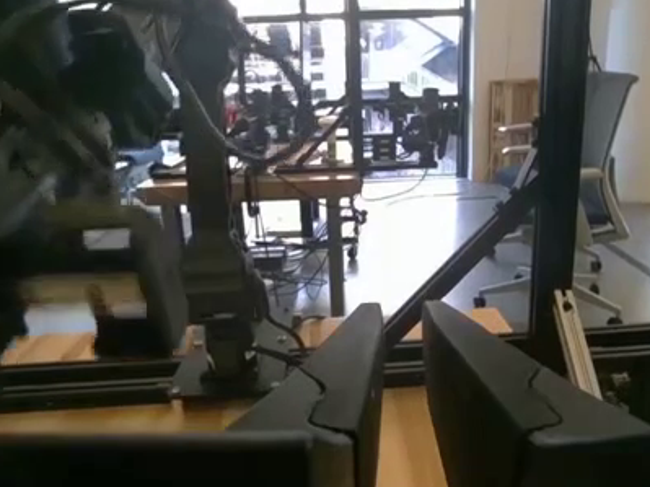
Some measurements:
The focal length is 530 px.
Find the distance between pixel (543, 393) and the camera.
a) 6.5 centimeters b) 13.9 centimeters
a)
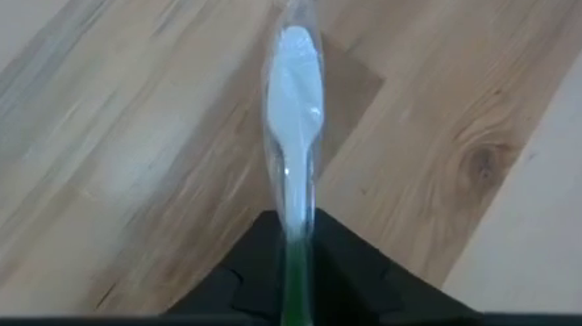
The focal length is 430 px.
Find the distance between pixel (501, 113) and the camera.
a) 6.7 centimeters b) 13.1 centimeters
b)
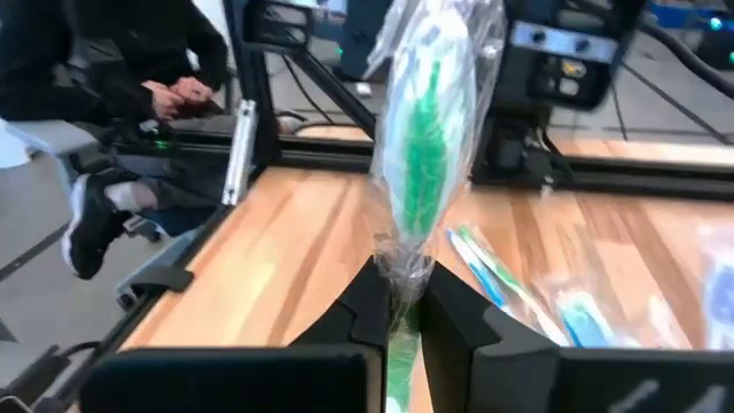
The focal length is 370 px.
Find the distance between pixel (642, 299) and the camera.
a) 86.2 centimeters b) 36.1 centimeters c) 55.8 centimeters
b)
